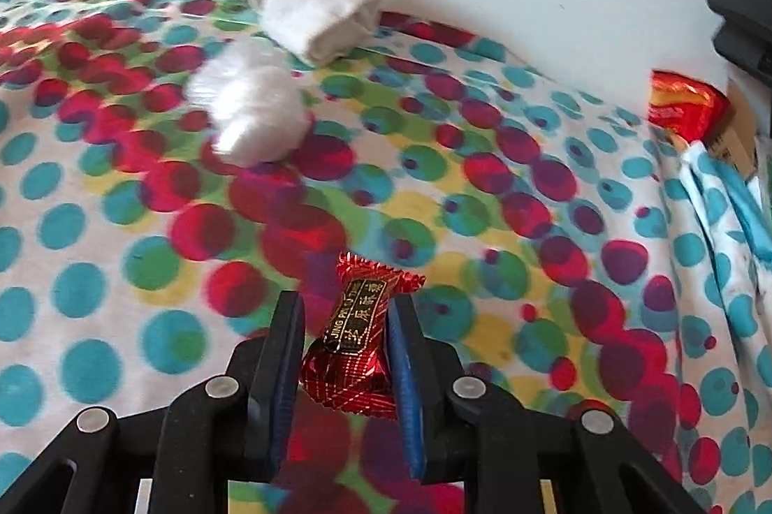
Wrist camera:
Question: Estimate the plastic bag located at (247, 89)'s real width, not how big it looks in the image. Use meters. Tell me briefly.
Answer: Just about 0.040 metres.

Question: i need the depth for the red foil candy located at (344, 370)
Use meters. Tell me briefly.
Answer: Approximately 0.109 metres.

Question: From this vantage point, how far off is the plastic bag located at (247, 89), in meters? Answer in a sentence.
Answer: It's about 0.175 metres away.

